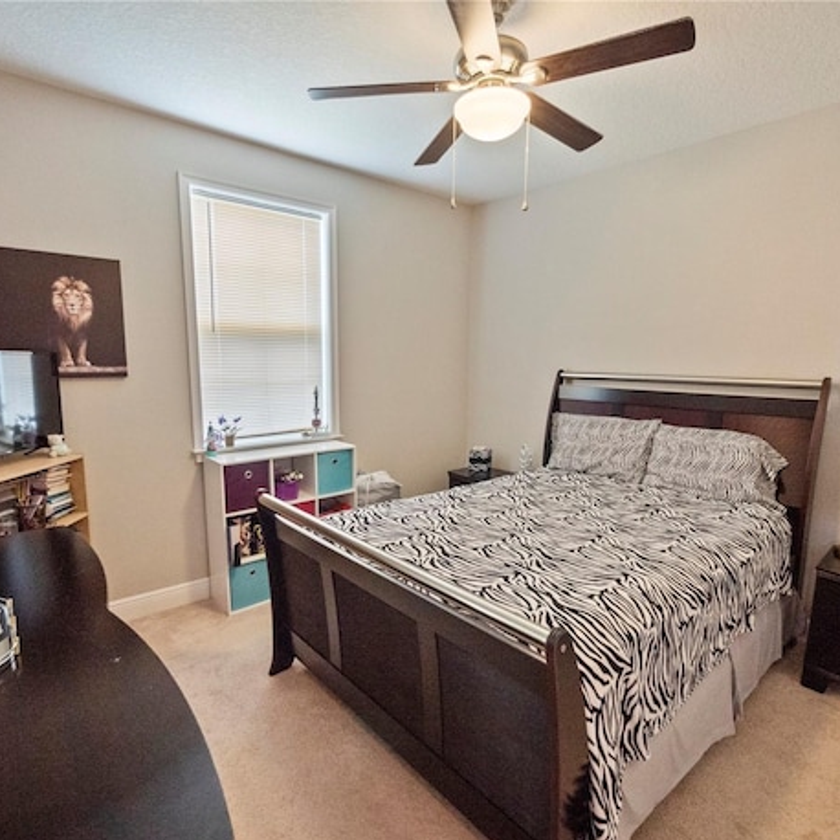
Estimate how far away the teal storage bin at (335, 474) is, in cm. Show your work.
Endpoints: (335, 450), (335, 493)
Physical span ≈ 27.4 cm
Span in the image = 493 - 450 = 43 px
Focal length ≈ 540 px
Distance from the camera = focal length * physical span / span in the image = 540 * 27.4 / 43 = 344.1 cm
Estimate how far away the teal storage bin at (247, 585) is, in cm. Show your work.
Endpoints: (249, 562), (249, 608)
Physical span ≈ 26.7 cm
Span in the image = 608 - 562 = 46 px
Distance from the camera = focal length * physical span / span in the image = 540 * 26.7 / 46 = 313.4 cm
